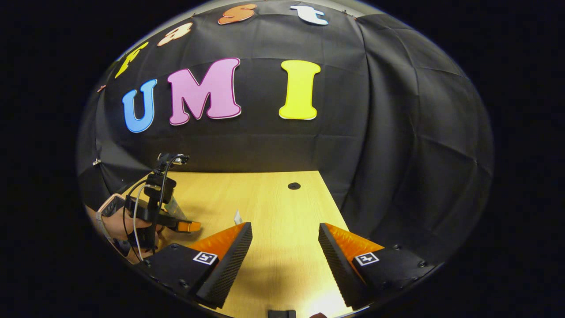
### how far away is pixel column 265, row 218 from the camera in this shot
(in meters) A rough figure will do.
0.40

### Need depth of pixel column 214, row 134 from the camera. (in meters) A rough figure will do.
0.55

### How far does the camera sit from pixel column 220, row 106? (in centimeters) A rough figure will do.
48

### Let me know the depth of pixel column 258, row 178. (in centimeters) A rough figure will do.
63

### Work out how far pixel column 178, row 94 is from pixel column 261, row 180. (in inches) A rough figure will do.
23

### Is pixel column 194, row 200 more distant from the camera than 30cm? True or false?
True.

